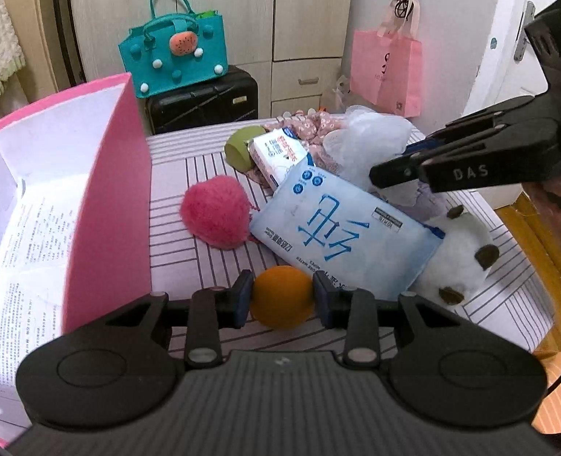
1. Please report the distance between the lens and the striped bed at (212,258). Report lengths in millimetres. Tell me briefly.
From the lens, the striped bed at (212,258) is about 206 millimetres away.
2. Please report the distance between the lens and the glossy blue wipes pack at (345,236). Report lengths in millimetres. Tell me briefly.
From the lens, the glossy blue wipes pack at (345,236) is about 177 millimetres away.
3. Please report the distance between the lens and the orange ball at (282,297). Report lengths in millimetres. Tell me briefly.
From the lens, the orange ball at (282,297) is about 137 millimetres away.
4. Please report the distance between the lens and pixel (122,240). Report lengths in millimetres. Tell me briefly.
From the lens, pixel (122,240) is about 140 millimetres away.
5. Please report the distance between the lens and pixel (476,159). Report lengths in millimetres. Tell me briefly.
From the lens, pixel (476,159) is about 97 millimetres away.
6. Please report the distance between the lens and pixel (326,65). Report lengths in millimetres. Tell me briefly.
From the lens, pixel (326,65) is about 999 millimetres away.
